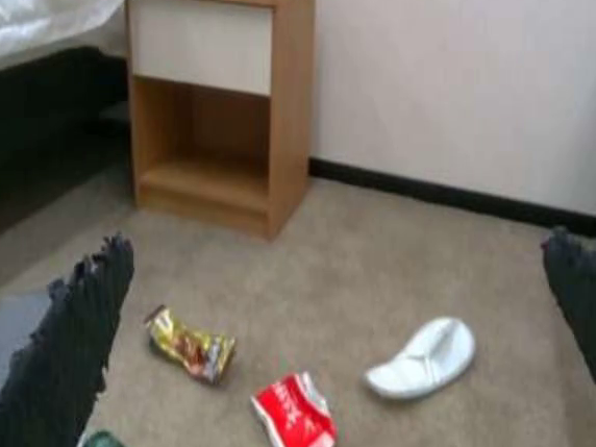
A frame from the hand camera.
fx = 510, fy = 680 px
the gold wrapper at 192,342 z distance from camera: 0.92 m
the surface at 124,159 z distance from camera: 1.63 m
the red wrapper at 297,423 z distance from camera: 0.78 m
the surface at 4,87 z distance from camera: 1.03 m
